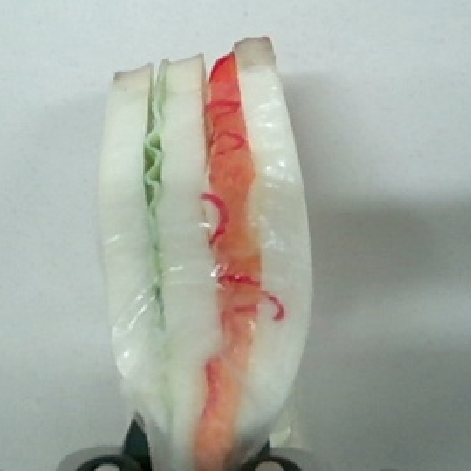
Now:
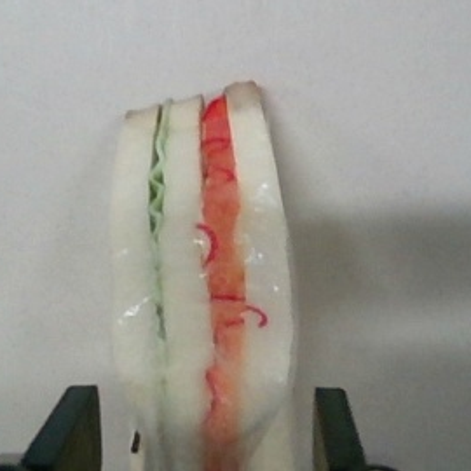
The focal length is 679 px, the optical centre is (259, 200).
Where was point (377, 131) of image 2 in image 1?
[394, 95]
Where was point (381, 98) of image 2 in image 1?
[399, 63]
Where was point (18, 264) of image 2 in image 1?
[46, 216]
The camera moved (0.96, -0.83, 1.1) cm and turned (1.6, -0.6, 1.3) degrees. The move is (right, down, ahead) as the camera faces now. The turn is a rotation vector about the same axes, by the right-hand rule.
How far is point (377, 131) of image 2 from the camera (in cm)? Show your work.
Same point in image 1: (394, 95)
Lens distortion: small
With the camera's turn undone = (394, 95) rotated by (-1.6, 0.6, -1.3) degrees = (399, 111)
Parallax in x = 399 - 377 = 22 px
Pixels from centre = 399 - 259 = 140 px
Depth = (focal length × move right - pixels from centre × move ahead) / parallax = (679 × 0.96 - 140 × 1.1) / 22 = (651.84 - 154) / 22 = 497.84 / 22 = 22.6 cm
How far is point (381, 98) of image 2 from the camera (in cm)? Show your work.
Same point in image 1: (399, 63)
Lens distortion: small
With the camera's turn undone = (399, 63) rotated by (-1.6, 0.6, -1.3) degrees = (403, 79)
Parallax in x = 403 - 381 = 22 px
Pixels from centre = 403 - 259 = 144 px
Depth = (focal length × move right - pixels from centre × move ahead) / parallax = (679 × 0.96 - 144 × 1.1) / 22 = (651.84 - 158.4) / 22 = 493.44 / 22 = 22.4 cm
